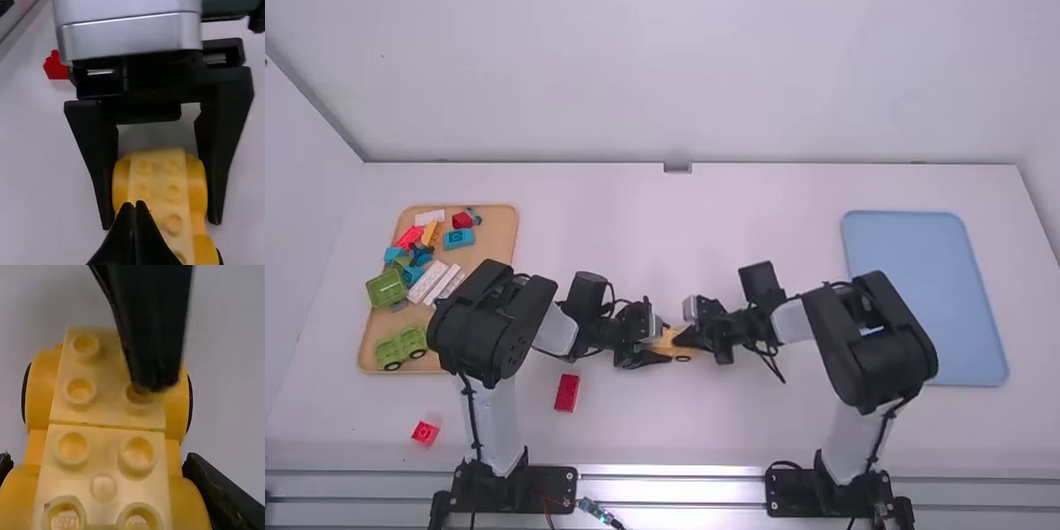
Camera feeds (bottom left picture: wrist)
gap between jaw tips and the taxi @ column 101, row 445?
0.032 meters
